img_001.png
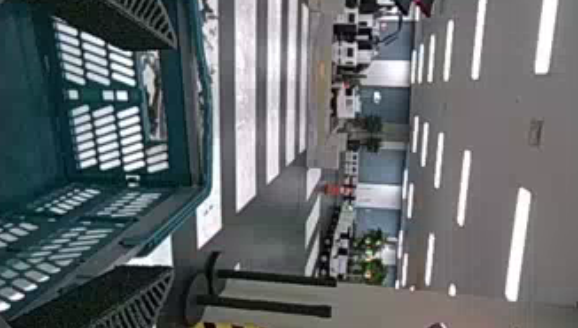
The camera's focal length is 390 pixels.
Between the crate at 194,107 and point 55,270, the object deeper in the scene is the crate at 194,107.
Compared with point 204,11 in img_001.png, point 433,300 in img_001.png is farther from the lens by 0.40 meters.
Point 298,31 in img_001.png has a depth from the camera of 5.30 meters.
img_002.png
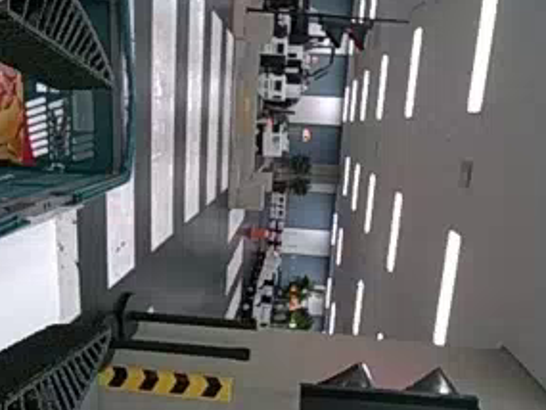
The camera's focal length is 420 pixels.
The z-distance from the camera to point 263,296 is 9.88 meters.
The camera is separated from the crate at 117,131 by 0.45 meters.
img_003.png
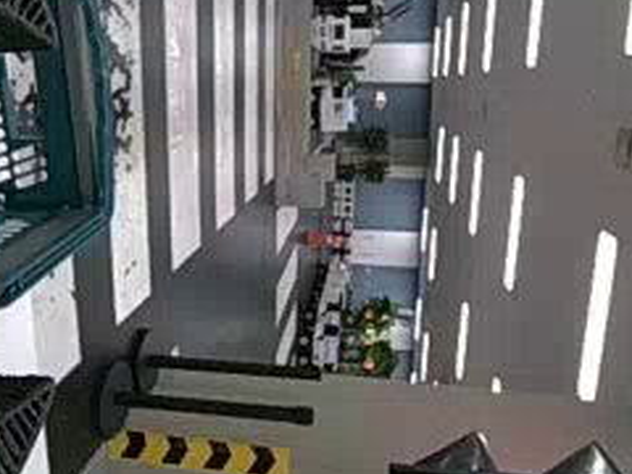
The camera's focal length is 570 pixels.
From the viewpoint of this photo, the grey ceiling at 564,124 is 4.93 meters away.
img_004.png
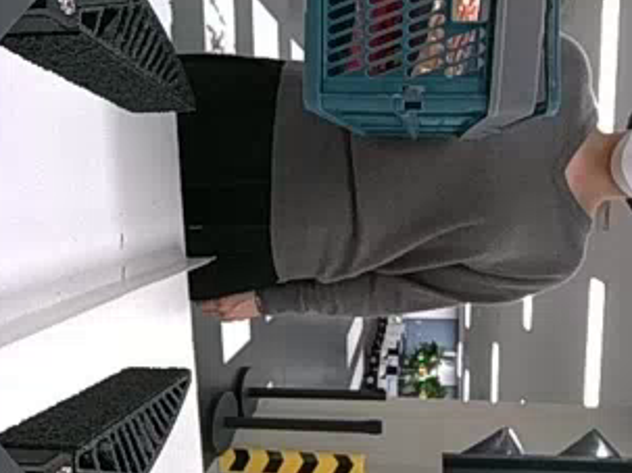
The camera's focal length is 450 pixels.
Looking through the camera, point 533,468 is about 1.53 meters away.
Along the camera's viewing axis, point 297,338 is 4.09 meters out.
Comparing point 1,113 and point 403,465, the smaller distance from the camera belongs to point 1,113.
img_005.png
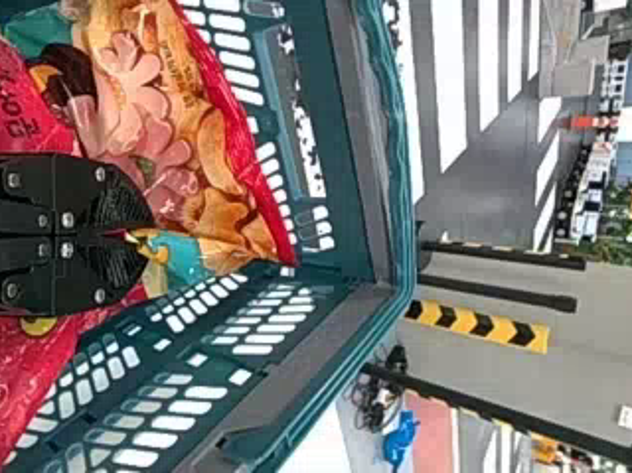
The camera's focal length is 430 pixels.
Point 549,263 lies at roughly 2.35 meters from the camera.
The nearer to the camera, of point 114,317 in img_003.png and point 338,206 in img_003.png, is point 114,317 in img_003.png.
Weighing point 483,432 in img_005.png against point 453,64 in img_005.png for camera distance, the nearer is point 453,64 in img_005.png.
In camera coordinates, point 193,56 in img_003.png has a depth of 3.30 meters.
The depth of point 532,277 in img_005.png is 2.63 meters.
